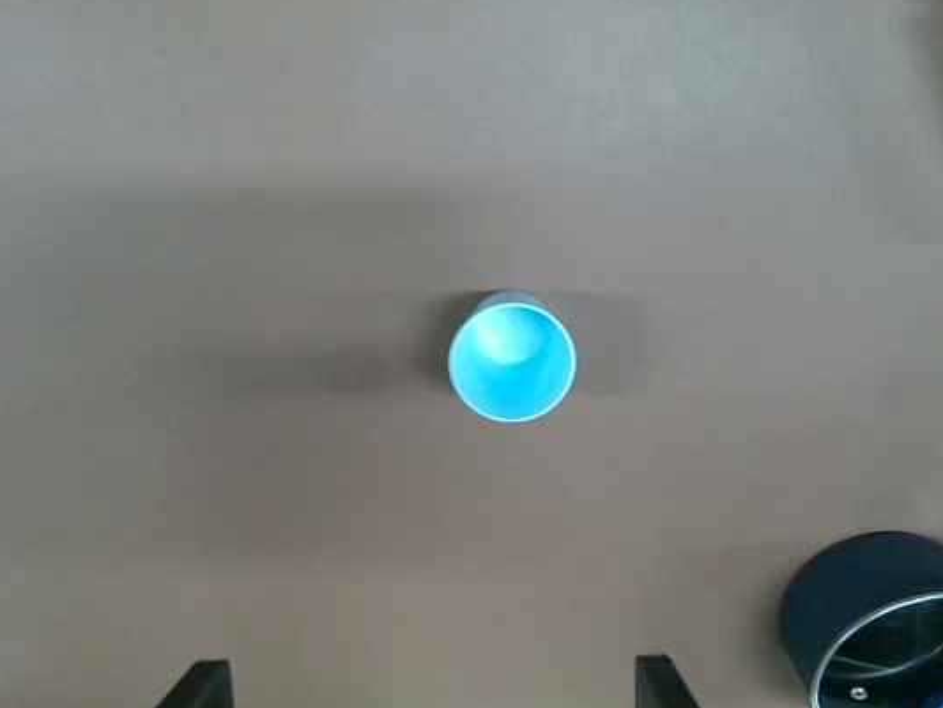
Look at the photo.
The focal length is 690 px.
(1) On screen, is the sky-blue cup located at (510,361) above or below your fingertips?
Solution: above
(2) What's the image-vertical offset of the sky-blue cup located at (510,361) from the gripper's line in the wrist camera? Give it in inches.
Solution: 2.4 in up
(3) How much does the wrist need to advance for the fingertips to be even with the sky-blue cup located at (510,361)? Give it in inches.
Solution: around 13.3 in
